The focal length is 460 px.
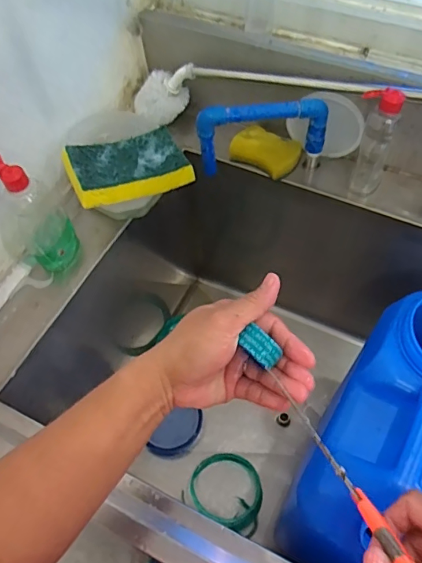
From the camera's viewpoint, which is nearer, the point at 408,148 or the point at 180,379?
the point at 180,379

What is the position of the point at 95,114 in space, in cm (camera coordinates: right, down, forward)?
(-17.5, -25.2, 70.7)

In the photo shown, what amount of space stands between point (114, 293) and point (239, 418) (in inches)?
13.67

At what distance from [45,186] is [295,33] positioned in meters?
0.436

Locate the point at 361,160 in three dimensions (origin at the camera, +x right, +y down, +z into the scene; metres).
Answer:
(0.211, -0.170, 0.644)

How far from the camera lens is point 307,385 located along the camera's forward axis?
1.125ft

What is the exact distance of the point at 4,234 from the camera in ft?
1.976

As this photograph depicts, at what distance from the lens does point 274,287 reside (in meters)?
0.364

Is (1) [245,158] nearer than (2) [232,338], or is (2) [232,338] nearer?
(2) [232,338]

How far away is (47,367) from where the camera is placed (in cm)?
62.6

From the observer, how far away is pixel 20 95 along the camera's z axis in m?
0.566

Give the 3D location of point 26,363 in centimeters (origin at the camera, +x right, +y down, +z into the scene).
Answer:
(-22.7, 10.1, 57.8)

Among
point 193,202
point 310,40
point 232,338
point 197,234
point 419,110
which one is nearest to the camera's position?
point 232,338

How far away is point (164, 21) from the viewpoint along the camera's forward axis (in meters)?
0.684

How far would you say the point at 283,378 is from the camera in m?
0.352

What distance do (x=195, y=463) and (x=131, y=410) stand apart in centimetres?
55.6

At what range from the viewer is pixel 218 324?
340mm

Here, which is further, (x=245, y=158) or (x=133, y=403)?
(x=245, y=158)

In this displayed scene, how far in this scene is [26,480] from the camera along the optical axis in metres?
0.312

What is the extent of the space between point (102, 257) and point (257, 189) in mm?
420

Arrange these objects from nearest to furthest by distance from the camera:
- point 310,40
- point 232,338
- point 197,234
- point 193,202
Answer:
point 232,338 → point 310,40 → point 193,202 → point 197,234

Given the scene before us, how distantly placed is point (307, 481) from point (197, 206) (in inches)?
20.14

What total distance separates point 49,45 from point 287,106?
31.3 cm
